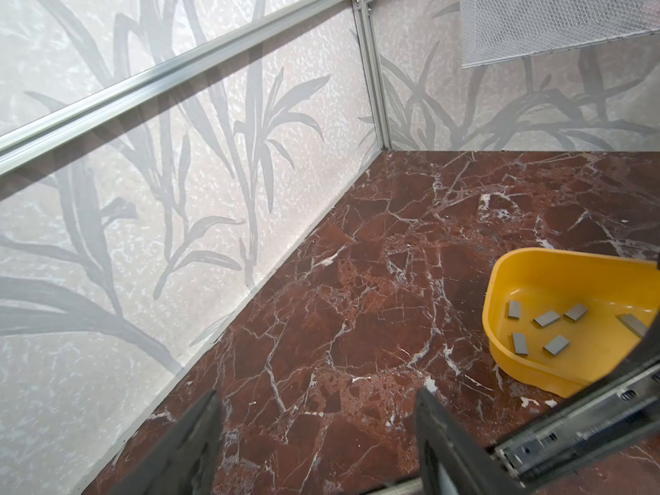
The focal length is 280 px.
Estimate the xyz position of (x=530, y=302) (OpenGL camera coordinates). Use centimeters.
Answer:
(27.6, -7.1, -40.0)

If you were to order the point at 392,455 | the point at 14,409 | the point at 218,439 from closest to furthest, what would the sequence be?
the point at 218,439 < the point at 392,455 < the point at 14,409

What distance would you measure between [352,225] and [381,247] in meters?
0.10

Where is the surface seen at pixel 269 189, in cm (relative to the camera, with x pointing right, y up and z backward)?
(-13.8, 12.1, -61.5)

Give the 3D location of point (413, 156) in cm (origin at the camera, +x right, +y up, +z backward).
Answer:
(22.8, 23.7, -78.2)

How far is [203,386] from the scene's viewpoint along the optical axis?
462mm

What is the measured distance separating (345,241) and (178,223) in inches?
13.07

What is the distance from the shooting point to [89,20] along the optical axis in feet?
1.12

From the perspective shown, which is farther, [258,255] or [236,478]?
[258,255]

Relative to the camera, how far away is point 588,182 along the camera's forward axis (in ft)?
1.73

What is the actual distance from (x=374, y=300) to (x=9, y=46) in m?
0.56

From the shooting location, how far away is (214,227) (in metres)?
0.53

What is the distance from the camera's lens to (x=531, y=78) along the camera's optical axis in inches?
24.56

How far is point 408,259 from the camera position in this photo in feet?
1.73

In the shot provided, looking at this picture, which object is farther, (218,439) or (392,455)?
(392,455)

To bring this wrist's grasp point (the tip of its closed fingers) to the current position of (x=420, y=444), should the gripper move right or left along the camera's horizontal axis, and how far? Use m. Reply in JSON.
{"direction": "right", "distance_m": 0.033}

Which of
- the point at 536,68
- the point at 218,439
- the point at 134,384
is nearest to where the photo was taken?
the point at 218,439

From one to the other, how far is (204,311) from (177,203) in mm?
207

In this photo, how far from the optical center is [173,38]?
0.42m

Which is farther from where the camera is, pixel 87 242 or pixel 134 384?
pixel 134 384

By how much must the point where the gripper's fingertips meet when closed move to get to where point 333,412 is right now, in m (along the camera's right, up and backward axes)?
(0.008, -0.157, -0.281)

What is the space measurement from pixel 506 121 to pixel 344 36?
1.468ft

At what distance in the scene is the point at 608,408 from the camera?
189 millimetres

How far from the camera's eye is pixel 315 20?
62.5 centimetres

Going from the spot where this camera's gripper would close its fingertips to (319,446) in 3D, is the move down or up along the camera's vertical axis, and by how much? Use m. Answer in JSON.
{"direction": "down", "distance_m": 0.184}

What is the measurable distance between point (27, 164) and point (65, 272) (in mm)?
136

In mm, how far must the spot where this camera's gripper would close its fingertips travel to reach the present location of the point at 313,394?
341
